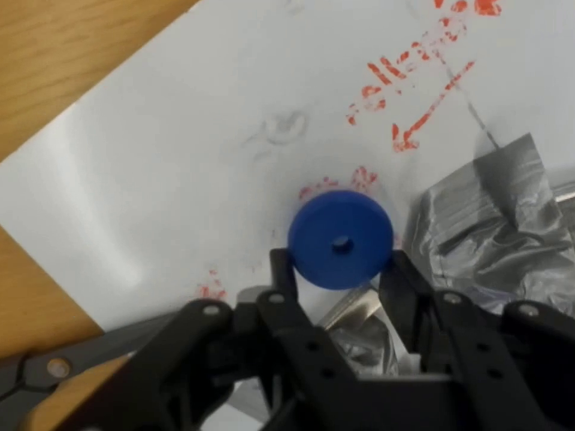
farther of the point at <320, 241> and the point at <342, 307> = the point at <342, 307>
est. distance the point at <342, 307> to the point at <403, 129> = 0.079 m
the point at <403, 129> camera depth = 0.169 m
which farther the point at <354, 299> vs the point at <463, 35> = the point at <354, 299>
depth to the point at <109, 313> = 0.198 m
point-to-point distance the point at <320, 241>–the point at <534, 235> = 0.083 m
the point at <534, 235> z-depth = 0.175 m
